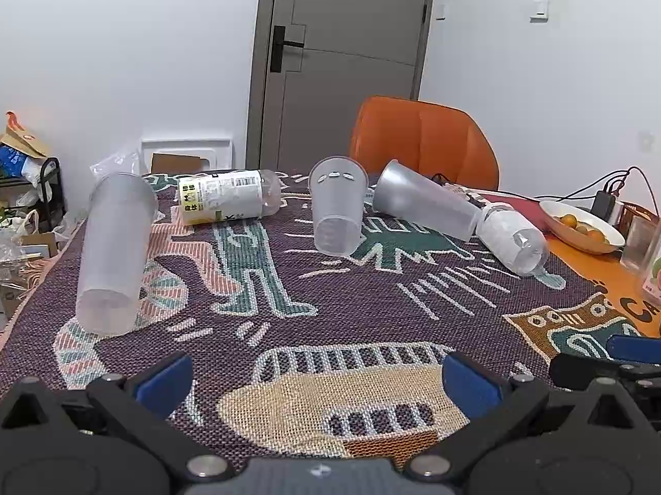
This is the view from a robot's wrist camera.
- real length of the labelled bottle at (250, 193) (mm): 131
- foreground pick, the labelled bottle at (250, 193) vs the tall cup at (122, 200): tall cup
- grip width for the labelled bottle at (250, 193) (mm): 61
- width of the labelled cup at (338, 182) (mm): 62
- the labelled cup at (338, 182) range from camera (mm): 486
